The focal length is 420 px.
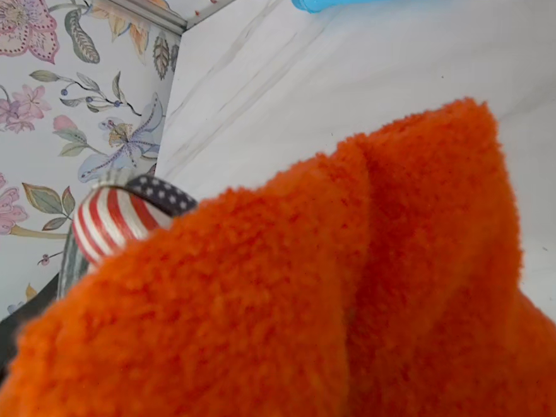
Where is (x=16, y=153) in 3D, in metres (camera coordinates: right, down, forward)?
(-0.487, -0.099, 0.777)

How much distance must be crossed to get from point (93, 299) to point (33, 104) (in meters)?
0.876

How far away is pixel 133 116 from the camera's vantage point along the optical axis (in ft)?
2.998

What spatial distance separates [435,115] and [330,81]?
0.447 meters

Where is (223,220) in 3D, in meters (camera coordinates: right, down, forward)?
(-0.009, 0.001, 0.068)

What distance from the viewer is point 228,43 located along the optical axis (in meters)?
0.737

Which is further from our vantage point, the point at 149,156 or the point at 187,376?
the point at 149,156

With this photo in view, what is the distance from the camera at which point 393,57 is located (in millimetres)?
450

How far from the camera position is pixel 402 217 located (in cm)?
8.7

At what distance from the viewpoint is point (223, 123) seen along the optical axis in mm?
697

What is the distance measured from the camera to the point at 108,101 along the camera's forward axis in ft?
2.878

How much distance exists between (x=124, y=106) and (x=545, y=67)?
2.617ft

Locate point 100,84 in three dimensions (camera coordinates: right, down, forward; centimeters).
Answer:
(-37.4, -24.6, 86.6)

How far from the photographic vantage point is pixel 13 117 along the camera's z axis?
769 millimetres

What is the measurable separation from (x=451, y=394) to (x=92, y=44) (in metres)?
0.939

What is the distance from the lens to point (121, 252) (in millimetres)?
63

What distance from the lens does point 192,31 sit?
0.867 meters
